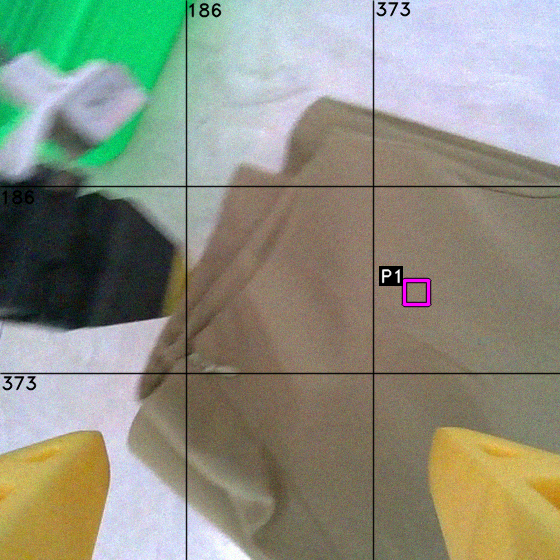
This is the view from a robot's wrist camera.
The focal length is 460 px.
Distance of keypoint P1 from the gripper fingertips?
~166 millimetres

